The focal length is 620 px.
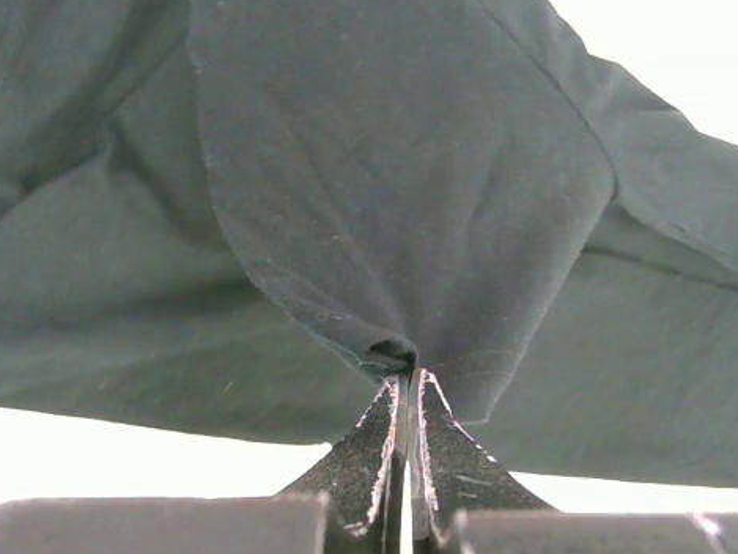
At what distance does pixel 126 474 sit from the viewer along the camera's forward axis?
0.288 metres

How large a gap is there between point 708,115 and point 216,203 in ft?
1.064

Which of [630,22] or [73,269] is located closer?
[73,269]

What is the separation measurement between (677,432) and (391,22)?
1.158 ft

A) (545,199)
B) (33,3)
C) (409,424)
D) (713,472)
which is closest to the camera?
(409,424)

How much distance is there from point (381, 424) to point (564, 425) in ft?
1.047

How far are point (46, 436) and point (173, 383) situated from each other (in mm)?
56

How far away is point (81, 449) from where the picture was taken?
27.9 centimetres

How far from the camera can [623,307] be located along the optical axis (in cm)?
39.5

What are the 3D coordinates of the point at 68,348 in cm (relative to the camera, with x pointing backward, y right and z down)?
(-27.1, -12.8, 3.1)

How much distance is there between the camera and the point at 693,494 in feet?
1.511

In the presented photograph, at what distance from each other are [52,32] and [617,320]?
1.123 feet

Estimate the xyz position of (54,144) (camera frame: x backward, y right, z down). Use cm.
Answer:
(-25.6, -12.5, -5.3)

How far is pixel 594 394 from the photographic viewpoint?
398mm

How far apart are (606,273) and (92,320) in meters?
0.293

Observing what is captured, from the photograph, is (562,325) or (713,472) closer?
(562,325)

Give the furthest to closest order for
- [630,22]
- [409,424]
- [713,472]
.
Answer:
[713,472] → [630,22] → [409,424]

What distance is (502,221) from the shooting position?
308 millimetres

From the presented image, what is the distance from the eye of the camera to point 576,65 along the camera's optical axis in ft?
1.091

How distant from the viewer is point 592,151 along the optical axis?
13.14 inches

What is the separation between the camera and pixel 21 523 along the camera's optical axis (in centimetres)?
3.4

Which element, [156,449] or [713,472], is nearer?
[156,449]

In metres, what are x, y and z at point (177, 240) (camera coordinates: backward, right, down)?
(-0.281, -0.084, -0.016)
